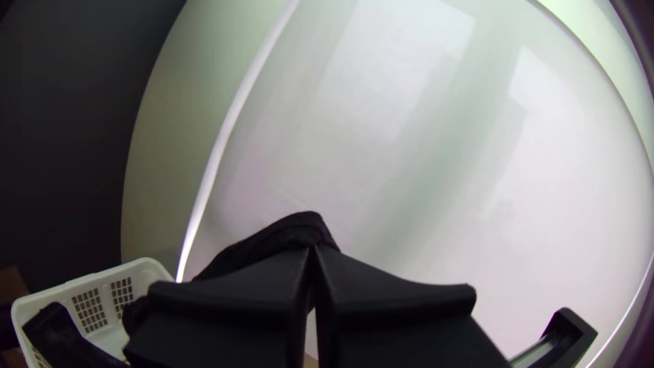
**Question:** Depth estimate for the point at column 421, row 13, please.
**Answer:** 399 millimetres

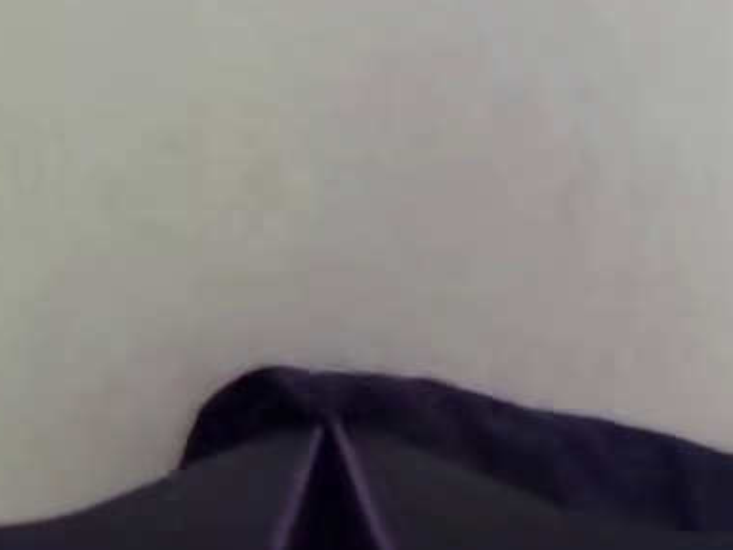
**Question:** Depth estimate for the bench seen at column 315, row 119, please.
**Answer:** 166 millimetres

